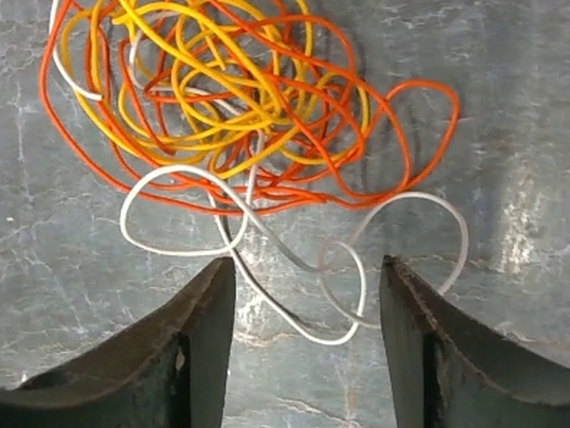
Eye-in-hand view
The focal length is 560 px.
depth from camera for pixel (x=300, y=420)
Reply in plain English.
The depth of pixel (x=300, y=420) is 22.3 centimetres.
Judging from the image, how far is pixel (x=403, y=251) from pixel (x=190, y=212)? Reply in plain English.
Measured point to point, pixel (x=403, y=251) and pixel (x=190, y=212) are 8.3 centimetres apart.
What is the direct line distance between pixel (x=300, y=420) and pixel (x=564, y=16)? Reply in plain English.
The distance from pixel (x=300, y=420) to pixel (x=564, y=16) is 17.4 centimetres.
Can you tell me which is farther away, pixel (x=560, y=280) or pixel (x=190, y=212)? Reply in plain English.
When pixel (x=560, y=280) and pixel (x=190, y=212) are compared by camera distance, the farther is pixel (x=190, y=212).
